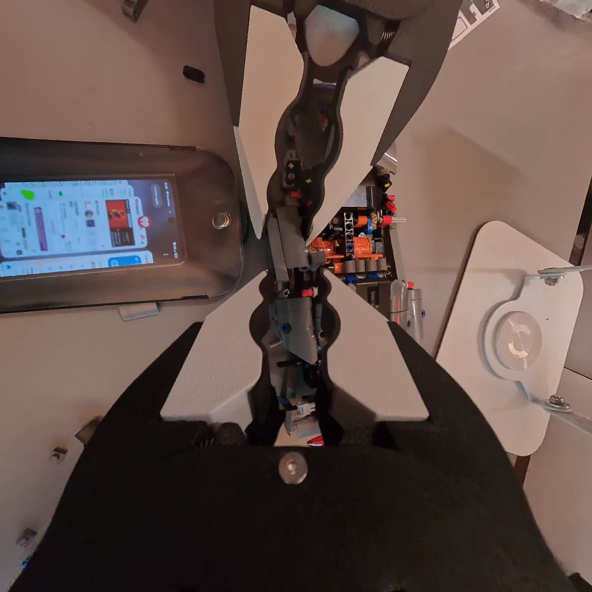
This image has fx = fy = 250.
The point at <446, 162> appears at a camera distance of 25.5 cm.
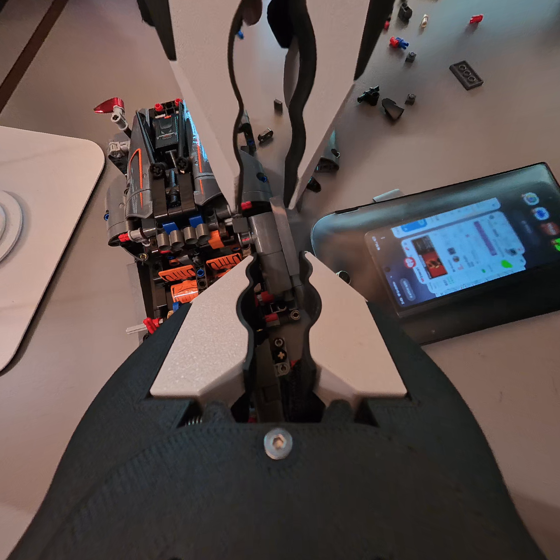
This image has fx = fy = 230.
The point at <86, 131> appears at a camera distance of 23.8 cm.
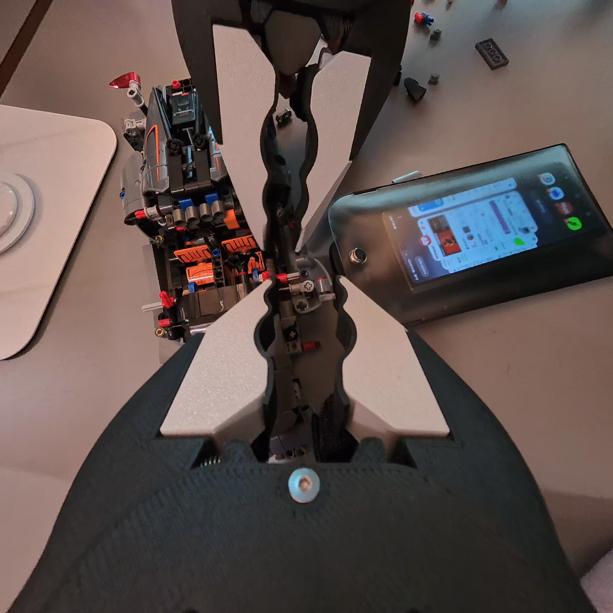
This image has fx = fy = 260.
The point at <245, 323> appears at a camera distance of 9.8 cm.
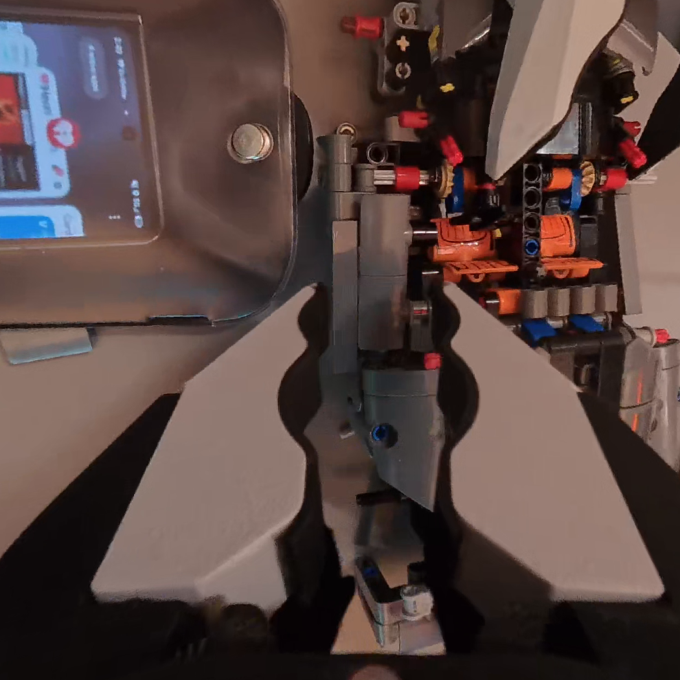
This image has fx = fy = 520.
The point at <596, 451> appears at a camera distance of 7.9 cm.
